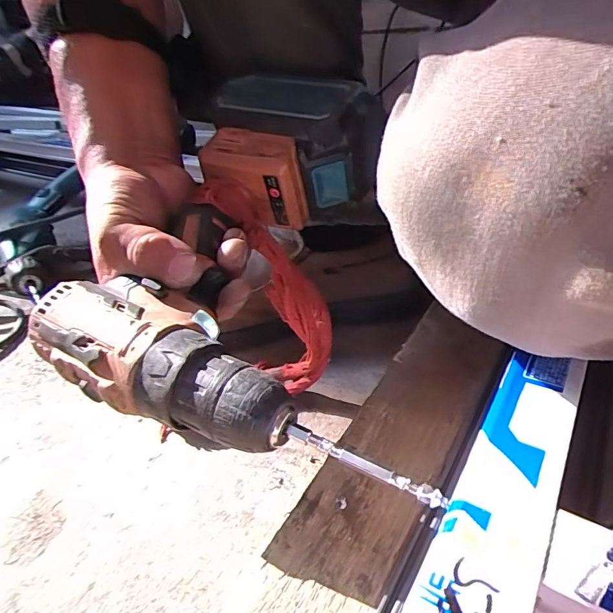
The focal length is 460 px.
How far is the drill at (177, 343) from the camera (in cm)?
26.7
